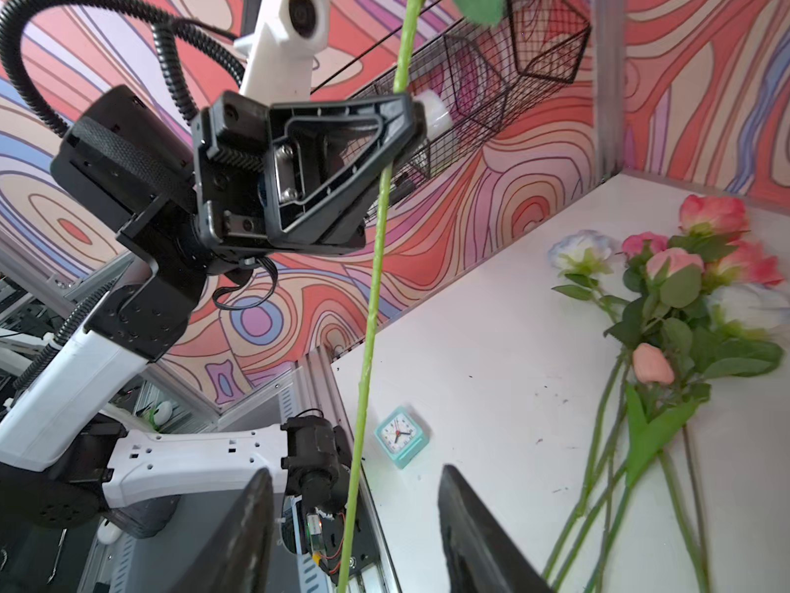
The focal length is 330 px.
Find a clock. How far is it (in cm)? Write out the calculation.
Position in the image: (403, 439)
Edge pixels: (385, 451), (417, 422)
Size in the image = √((417 − 385)² + (451 − 422)²) = 43 px
Real size ≈ 6.1 cm
Distance = focal length × real size / size in the image = 330 × 6.1 / 43 = 46.8 cm
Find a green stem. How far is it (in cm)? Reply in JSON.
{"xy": [663, 455], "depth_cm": 35.9}
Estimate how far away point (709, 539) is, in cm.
31.1
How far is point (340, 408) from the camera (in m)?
0.616
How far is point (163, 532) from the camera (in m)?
0.605
